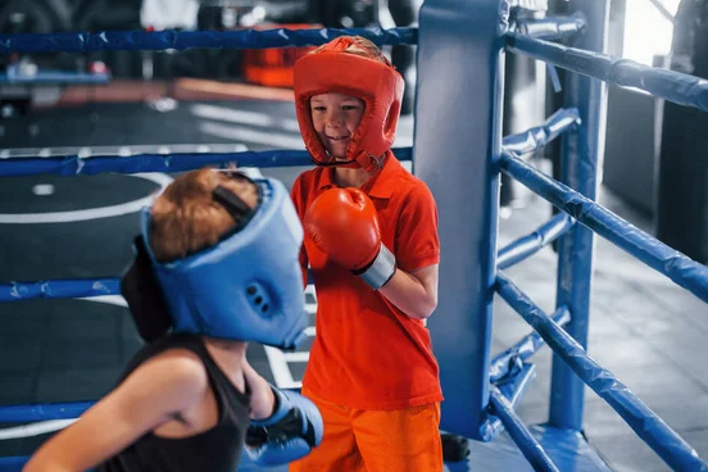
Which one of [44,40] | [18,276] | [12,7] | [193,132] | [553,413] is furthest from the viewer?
[12,7]

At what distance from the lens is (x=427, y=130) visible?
2.24m

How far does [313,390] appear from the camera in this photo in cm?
182

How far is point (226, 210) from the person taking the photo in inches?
48.5

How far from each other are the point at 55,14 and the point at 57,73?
3115 millimetres

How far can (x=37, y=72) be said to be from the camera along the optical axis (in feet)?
31.0

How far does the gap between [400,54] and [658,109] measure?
12.5ft

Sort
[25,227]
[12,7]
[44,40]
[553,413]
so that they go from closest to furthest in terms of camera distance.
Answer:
[44,40] < [553,413] < [25,227] < [12,7]

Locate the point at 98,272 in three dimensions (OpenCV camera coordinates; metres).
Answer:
(-1.25, 0.18, 4.68)

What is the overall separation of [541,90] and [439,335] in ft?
20.8

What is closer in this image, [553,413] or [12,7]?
[553,413]

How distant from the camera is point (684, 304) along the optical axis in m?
4.27

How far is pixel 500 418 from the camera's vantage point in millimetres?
2226

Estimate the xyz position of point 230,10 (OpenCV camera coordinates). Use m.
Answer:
(-1.50, -2.72, 11.58)

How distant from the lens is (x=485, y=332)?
7.34 feet

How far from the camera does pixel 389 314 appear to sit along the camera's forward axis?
1751 mm

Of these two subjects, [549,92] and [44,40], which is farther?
[549,92]

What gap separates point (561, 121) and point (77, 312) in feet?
8.47

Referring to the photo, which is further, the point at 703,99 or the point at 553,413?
the point at 553,413

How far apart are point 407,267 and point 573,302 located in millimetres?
954

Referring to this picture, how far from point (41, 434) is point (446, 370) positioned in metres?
1.45

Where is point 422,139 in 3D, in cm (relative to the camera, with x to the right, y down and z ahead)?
(16, -23, 226)

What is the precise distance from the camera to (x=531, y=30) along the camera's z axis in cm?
220
